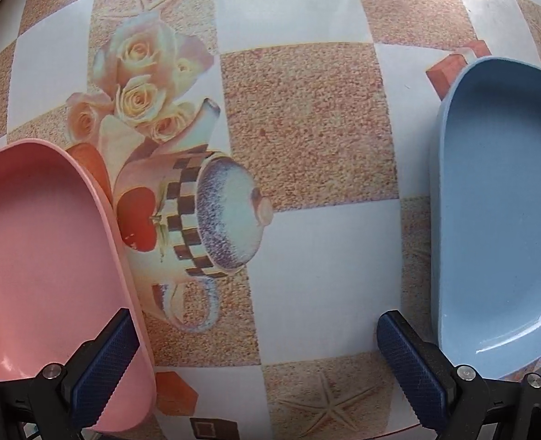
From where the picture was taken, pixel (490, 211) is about 0.10 m away.
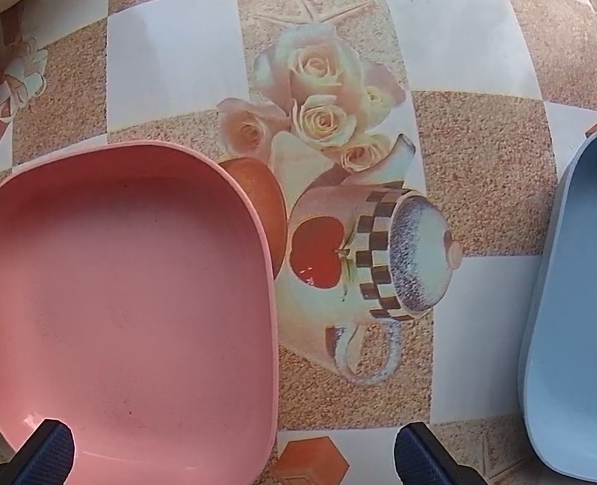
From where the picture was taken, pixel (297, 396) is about 0.13 m away.
